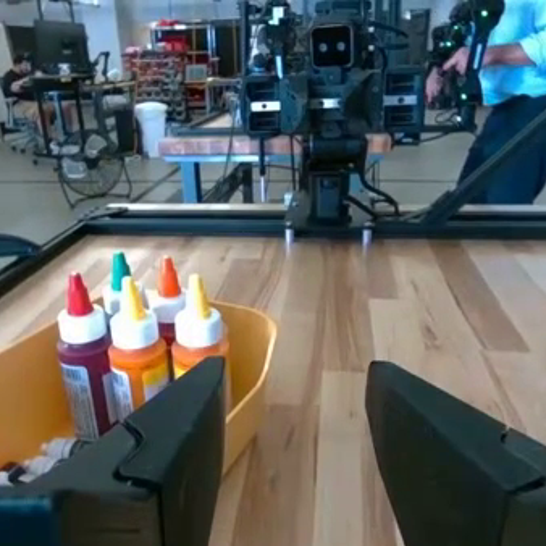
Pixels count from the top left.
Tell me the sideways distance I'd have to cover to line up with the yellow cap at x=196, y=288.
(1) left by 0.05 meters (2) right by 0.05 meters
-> (1)
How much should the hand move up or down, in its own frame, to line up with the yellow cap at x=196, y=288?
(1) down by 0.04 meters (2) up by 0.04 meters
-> (1)
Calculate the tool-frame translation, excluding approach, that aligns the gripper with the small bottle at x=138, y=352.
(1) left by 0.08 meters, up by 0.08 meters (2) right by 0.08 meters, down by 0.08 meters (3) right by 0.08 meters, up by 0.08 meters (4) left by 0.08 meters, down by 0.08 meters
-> (4)
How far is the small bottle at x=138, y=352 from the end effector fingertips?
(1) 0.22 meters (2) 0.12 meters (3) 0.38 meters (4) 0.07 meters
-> (1)
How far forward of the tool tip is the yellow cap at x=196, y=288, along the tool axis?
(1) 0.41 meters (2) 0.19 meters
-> (2)
